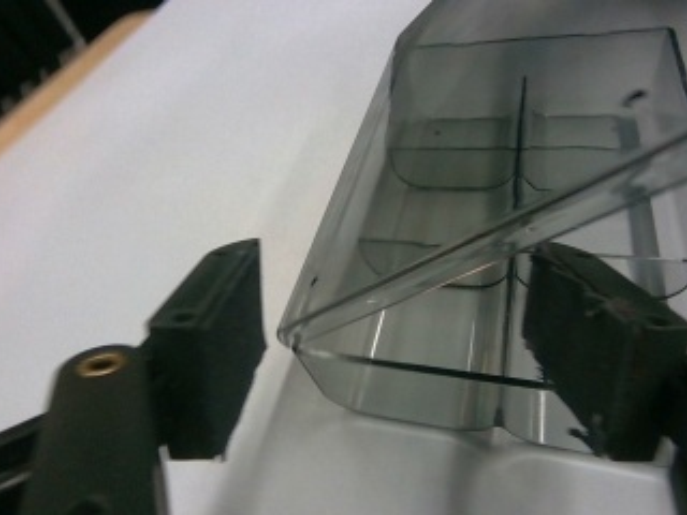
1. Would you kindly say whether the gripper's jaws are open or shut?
Open
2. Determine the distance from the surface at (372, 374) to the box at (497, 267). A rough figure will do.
Approx. 87 millimeters
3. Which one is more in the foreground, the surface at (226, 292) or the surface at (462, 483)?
The surface at (226, 292)
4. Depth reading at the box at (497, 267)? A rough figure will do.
Approx. 195 millimeters
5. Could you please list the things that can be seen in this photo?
A transparent divided container, two black gripper fingers, and a white surface with a light brown edge are in view.
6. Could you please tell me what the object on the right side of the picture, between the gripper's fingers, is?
A clear plastic container with compartments
